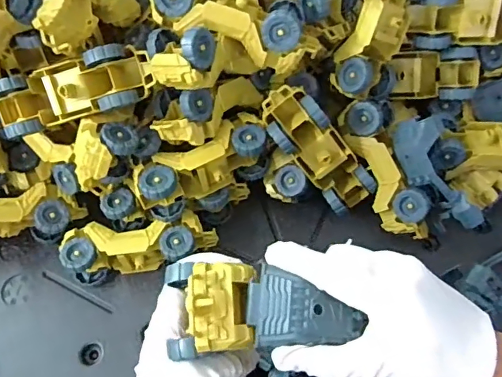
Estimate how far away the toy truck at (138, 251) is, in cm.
55.0
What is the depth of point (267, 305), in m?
0.270
